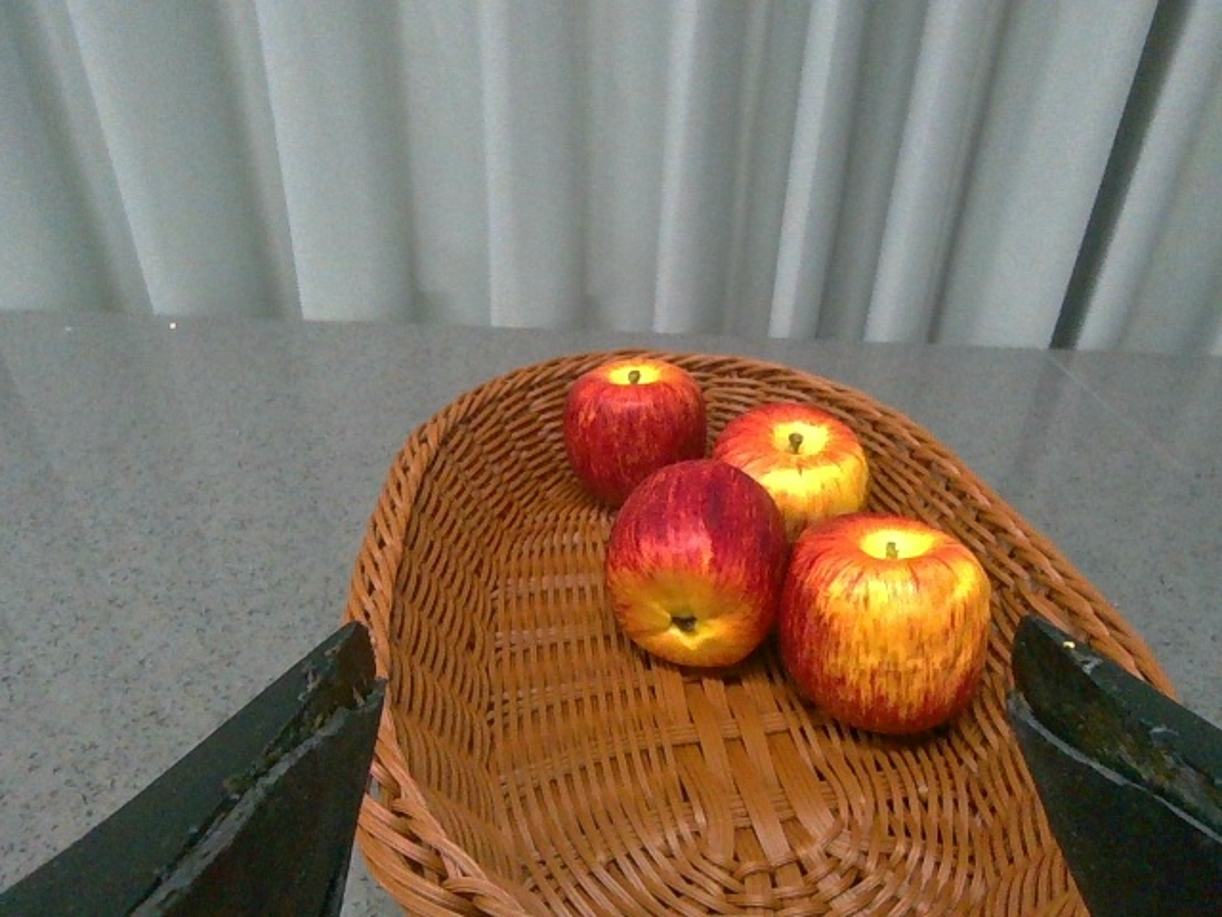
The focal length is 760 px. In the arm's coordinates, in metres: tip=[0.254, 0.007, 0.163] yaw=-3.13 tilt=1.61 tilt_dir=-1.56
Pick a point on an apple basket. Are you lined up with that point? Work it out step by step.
Apple basket: at (562, 772)
Going straight down, the gripper lands: below the image
Offset right in the image ≈ -0.020 m
Offset up in the image ≈ 0.092 m
Image right, in the arm's axes = (cos(yaw), sin(yaw)) = (cos(-3.13), sin(-3.13)) = (-1.000, -0.012)
Image up, in the arm's axes = (-sin(yaw), cos(yaw)) = (0.012, -1.000)
Move = offset right * image right + offset up * image up = -0.020 * (-1.000, -0.012) + 0.092 * (0.012, -1.000) = (0.021, -0.092) m
Target = tip + move = (0.254, 0.007) + (0.021, -0.092) = (0.275, -0.085) m
Length of the move = sqrt(0.021^2 + (-0.092)^2) = 0.094 m
Lined up (within 0.02 m)? 0.094 >= 0.02, so no
